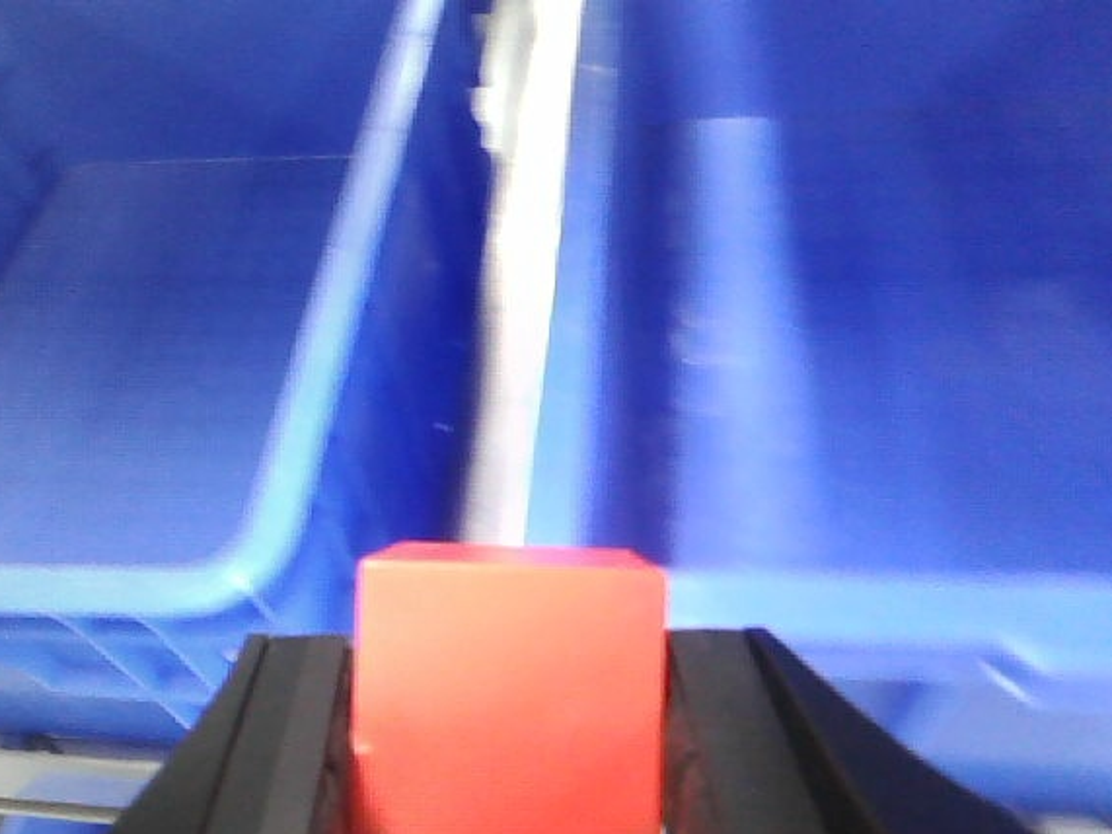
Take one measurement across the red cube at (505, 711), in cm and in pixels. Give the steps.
Physical size ≈ 3.2 cm
Endpoints: (351, 707), (665, 717)
Size in pixels = √((665 - 351)² + (717 - 707)²) = 314 px
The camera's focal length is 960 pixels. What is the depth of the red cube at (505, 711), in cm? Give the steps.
Depth = focal length × physical size / size in pixels = 960 × 3.2 / 314 = 9.8 cm
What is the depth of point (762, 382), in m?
0.49
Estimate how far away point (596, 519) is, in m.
0.28
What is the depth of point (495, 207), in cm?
59.6
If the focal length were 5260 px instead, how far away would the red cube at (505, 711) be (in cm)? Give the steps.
Depth = focal length × physical size / size in pixels = 5260 × 3.2 / 314 = 53.6 cm
